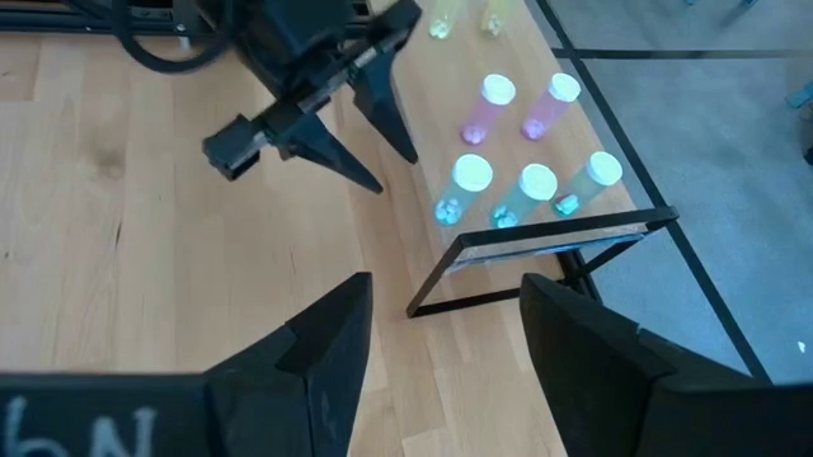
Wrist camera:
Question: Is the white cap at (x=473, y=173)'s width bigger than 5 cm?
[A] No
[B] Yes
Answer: A

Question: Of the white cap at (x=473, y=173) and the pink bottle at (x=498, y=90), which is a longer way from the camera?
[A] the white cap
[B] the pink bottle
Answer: B

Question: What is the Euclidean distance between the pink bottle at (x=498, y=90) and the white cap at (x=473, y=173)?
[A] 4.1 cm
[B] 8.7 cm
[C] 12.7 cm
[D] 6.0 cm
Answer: B

